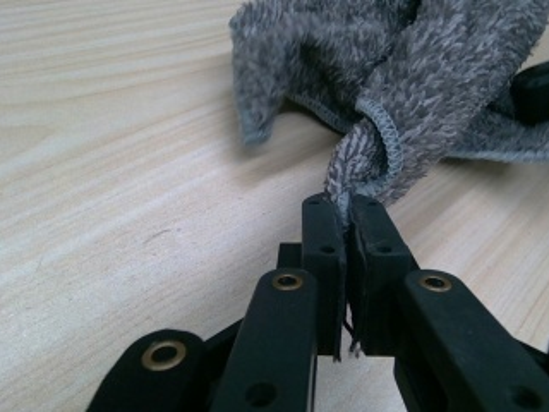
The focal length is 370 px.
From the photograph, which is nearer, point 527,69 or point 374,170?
point 374,170

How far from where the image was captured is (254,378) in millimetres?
49

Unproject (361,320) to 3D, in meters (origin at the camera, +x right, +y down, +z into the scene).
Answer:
(0.018, 0.024, 0.078)

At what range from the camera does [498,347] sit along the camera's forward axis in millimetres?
51

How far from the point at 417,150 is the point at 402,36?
0.049m

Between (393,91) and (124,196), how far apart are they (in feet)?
0.318

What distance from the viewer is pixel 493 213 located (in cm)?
16.1

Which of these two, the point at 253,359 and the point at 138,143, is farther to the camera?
the point at 138,143

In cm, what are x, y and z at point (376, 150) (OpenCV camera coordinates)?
(3.1, -1.7, 11.1)

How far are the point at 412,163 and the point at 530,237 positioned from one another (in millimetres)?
83

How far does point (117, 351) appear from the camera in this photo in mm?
103

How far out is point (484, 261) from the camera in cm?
14.3

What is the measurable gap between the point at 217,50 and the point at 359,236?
14.8 centimetres

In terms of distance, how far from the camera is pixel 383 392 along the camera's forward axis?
0.107 meters

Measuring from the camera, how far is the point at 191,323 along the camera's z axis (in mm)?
110

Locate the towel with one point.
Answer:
(398,71)

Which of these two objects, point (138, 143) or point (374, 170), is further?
point (138, 143)

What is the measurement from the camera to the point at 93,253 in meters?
0.118
